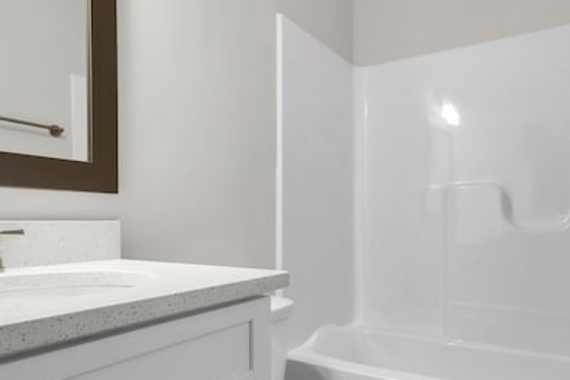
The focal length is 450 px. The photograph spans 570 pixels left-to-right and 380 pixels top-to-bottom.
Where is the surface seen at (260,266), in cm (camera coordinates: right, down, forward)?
(-10, 30, 172)

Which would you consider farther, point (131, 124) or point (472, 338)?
point (472, 338)

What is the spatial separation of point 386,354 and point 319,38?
1587 millimetres

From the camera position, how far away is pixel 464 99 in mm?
2192

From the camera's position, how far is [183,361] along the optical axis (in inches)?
24.2

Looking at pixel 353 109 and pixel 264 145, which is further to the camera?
pixel 353 109

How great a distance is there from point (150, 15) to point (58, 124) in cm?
44

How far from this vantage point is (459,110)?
2.20 metres

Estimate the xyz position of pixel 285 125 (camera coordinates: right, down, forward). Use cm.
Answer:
(0, -26, 187)

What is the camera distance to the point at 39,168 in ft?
3.40

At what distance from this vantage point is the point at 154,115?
132cm

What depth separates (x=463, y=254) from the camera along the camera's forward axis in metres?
2.10

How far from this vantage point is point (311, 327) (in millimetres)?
1973

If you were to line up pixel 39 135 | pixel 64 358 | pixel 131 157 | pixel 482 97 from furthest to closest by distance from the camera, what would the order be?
pixel 482 97
pixel 131 157
pixel 39 135
pixel 64 358

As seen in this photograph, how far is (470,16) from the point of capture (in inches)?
87.3

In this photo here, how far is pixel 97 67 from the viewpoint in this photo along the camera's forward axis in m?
1.16

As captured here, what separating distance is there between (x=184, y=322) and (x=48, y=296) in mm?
383

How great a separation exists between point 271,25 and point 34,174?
3.79ft

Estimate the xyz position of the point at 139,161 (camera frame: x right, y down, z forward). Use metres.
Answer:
(-0.41, -0.08, 1.27)

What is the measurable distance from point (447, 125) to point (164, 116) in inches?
56.8

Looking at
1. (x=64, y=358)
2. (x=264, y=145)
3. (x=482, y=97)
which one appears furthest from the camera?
(x=482, y=97)

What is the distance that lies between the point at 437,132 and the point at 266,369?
69.7 inches

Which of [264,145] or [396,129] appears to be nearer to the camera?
[264,145]
